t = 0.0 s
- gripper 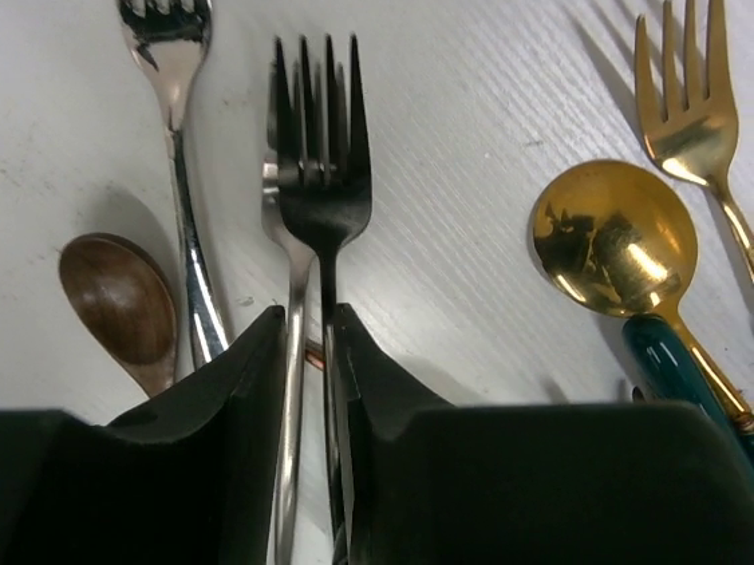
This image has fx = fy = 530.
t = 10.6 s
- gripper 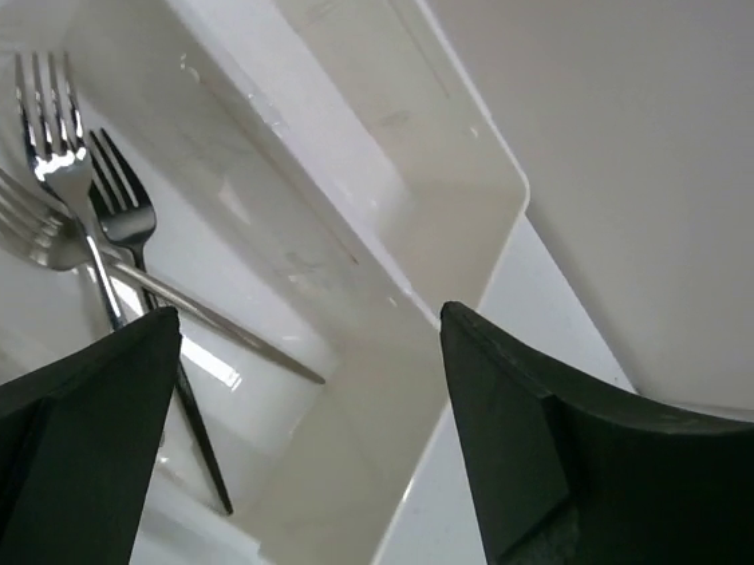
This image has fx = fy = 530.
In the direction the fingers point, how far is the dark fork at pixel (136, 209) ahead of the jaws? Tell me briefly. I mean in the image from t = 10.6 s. 0.097m from the fingertips.
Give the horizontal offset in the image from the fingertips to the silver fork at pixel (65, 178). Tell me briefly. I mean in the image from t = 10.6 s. Should be 0.114m left.
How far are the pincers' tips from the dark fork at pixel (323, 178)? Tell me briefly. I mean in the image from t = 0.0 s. Around 0.039m, I'd say.
